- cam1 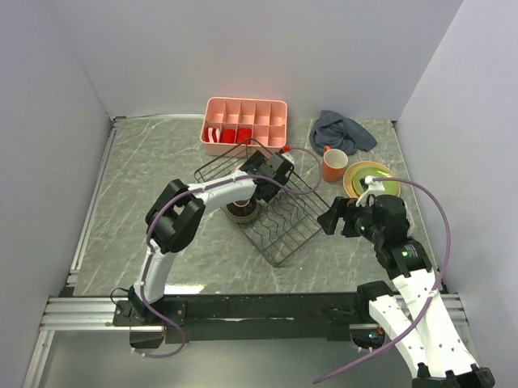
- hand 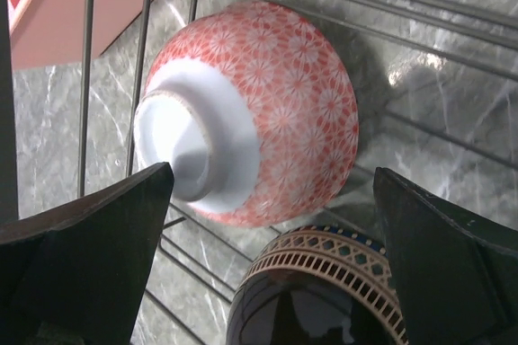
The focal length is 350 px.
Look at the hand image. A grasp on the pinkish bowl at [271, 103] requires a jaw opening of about 0.098 metres.
